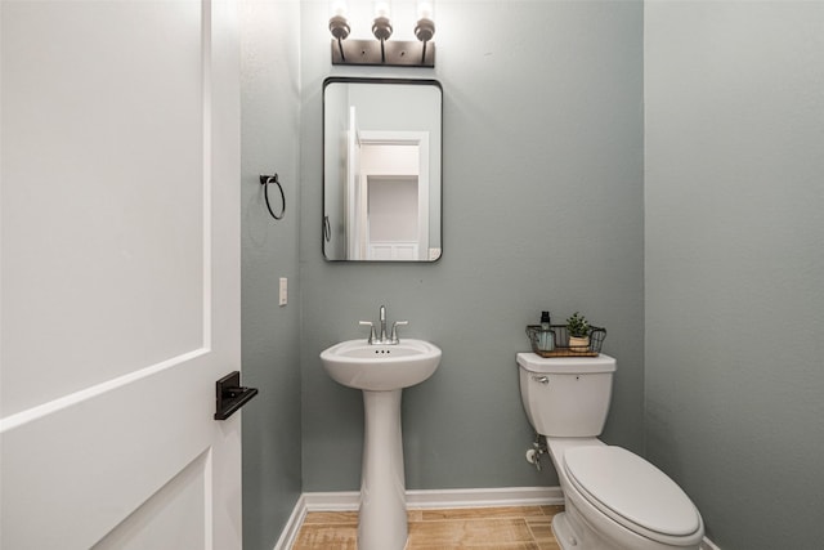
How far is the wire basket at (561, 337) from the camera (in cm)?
156.2
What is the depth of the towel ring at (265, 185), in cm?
114.4
